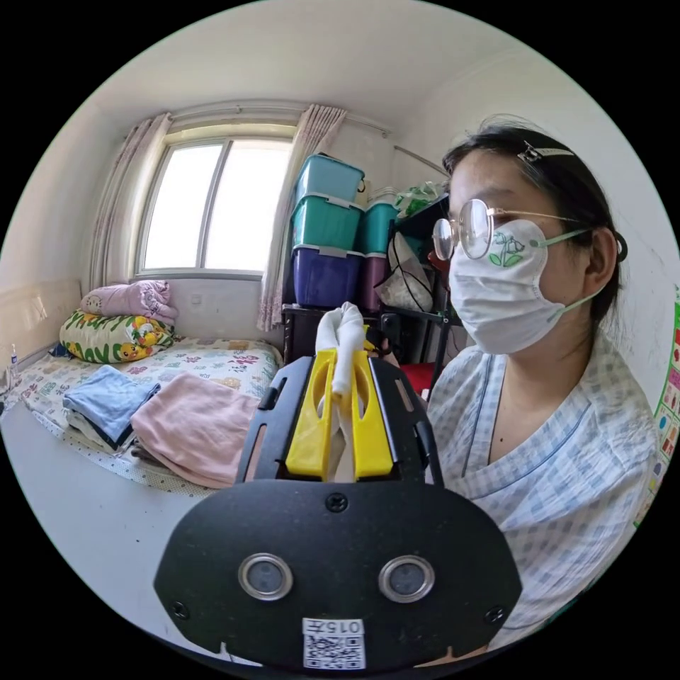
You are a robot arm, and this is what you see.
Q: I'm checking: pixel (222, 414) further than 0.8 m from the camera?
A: no
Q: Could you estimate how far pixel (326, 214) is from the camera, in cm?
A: 103.1 cm
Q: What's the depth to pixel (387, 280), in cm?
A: 102.6 cm
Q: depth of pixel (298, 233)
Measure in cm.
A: 113.5 cm
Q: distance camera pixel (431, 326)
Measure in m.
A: 1.224 m
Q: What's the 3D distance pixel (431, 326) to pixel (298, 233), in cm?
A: 105.7 cm
